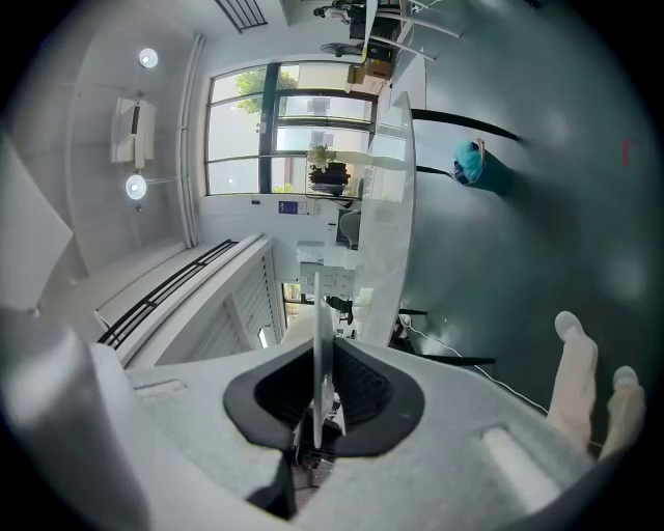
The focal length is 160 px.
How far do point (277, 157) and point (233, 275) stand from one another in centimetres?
292.3

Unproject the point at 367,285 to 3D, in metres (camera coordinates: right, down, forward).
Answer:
(0.209, 0.114, 0.822)

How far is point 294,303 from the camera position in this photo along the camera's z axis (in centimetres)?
518.1

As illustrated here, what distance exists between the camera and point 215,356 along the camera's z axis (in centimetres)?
213.2

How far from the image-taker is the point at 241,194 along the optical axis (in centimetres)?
347.5

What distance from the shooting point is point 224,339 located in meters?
2.441

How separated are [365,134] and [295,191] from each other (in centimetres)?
217.2

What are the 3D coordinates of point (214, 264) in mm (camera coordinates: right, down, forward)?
(-1845, 8, 2197)

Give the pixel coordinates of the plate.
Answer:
(320, 312)

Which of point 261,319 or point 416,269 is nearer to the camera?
point 416,269

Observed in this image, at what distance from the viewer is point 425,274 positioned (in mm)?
1313

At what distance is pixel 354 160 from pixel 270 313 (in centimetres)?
507.6

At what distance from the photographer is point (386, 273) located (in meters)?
0.568

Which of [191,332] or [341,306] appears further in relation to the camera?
[341,306]

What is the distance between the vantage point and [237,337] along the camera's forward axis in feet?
9.342

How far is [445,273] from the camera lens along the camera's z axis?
3.407ft

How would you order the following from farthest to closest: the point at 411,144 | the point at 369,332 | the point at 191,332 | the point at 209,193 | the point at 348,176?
the point at 209,193 > the point at 348,176 > the point at 191,332 > the point at 369,332 > the point at 411,144

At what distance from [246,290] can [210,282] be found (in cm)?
141.2
